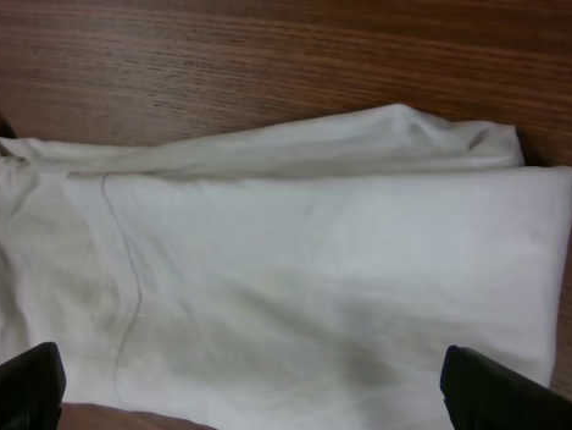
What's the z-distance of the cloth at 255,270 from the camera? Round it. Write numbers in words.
twenty centimetres
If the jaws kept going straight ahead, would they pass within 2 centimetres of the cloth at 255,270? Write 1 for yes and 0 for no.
0
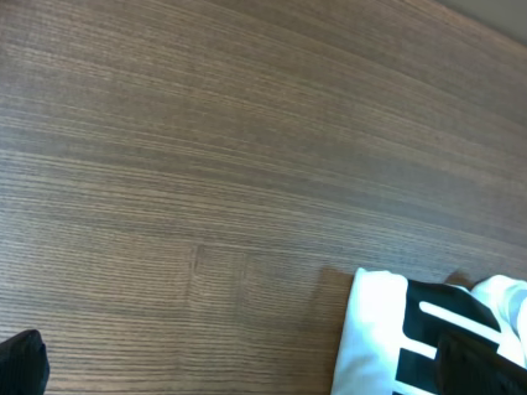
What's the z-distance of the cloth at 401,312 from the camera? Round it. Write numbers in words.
twenty-eight centimetres
